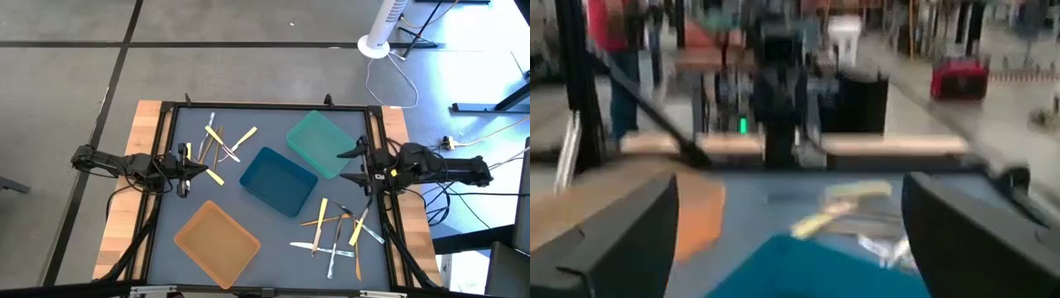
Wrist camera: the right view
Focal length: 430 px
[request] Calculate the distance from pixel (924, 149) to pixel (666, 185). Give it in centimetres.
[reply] That's roughly 85.4 centimetres.
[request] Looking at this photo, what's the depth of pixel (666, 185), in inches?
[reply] That's 3.6 inches.
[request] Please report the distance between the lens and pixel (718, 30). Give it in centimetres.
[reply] It's roughly 214.8 centimetres from the lens.
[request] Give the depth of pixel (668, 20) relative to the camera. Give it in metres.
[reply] The camera is 2.292 metres from pixel (668, 20).
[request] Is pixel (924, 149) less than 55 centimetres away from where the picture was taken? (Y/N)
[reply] N
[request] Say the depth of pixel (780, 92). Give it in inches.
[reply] Roughly 23.5 inches.
